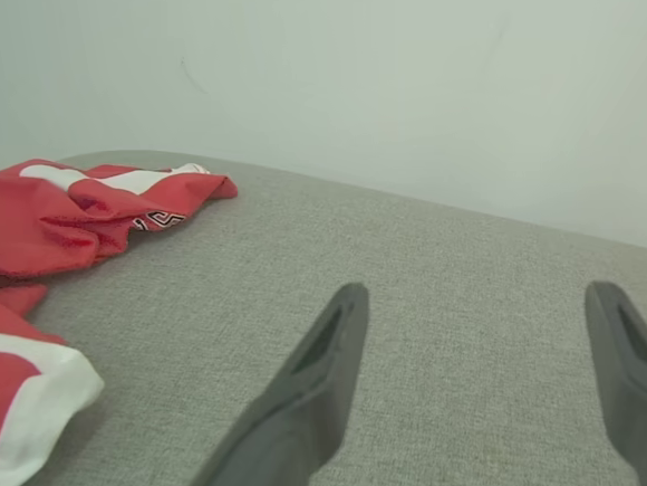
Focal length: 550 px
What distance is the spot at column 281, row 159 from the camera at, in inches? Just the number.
26.1
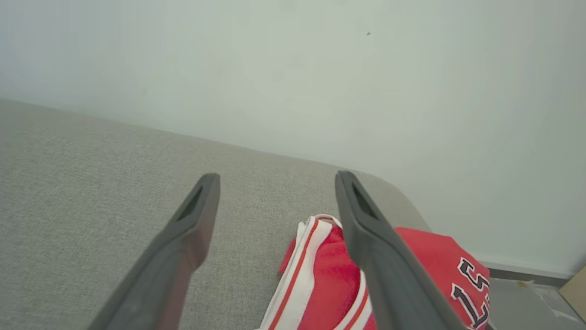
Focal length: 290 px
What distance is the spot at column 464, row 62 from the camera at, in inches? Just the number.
21.7
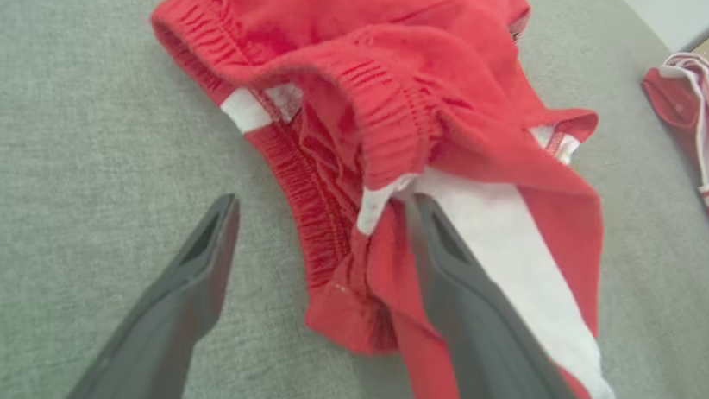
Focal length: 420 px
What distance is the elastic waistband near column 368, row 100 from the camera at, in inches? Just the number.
4.2
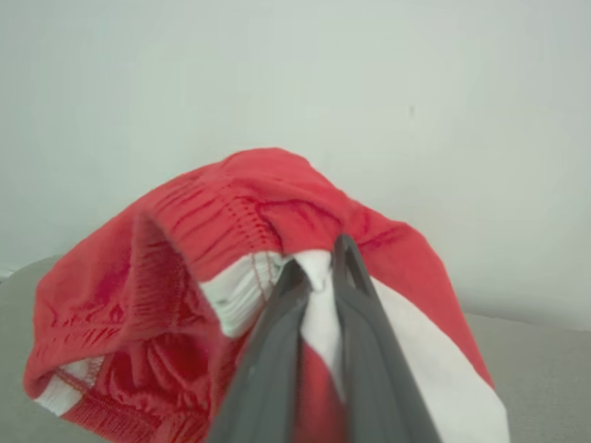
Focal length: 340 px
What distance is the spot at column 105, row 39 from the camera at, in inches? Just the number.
15.5
